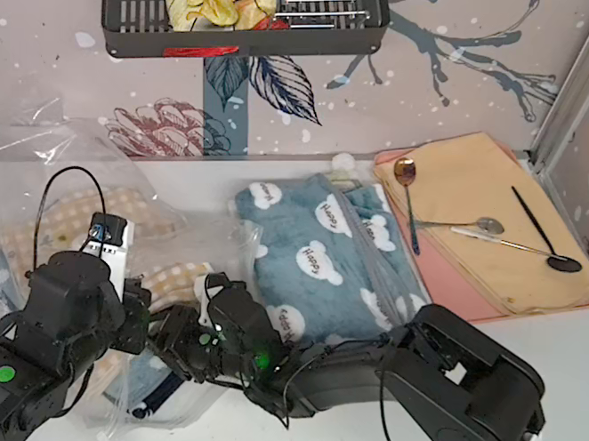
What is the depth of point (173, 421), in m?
0.89
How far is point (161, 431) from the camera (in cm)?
88.1
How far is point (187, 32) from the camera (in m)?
0.90
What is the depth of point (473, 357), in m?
0.56
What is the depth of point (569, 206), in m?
1.20
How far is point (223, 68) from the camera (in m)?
1.16
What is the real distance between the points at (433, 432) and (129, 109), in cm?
83.2
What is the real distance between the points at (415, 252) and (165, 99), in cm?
52.2
